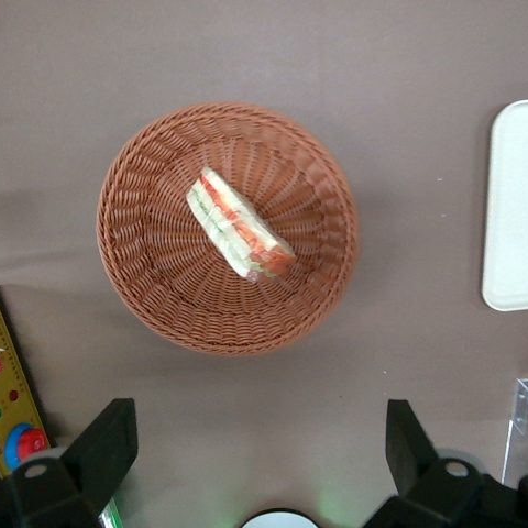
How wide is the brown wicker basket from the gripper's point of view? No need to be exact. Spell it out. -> Twenty-nine centimetres.
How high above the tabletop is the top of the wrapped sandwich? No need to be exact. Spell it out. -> Thirteen centimetres.
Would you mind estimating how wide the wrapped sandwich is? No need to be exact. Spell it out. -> Five centimetres.
